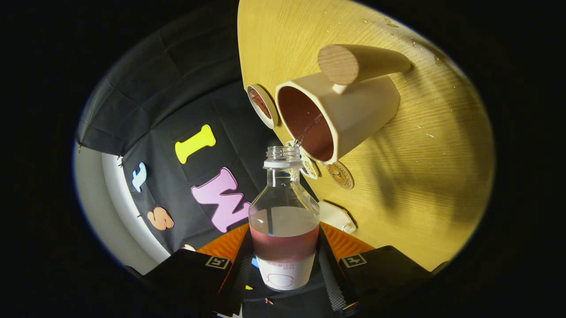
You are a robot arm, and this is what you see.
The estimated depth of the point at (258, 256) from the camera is 109 millimetres.
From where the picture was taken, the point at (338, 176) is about 343 millimetres away.
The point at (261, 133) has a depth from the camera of 748 millimetres.
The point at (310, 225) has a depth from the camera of 105 millimetres.
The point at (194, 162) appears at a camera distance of 694 millimetres.
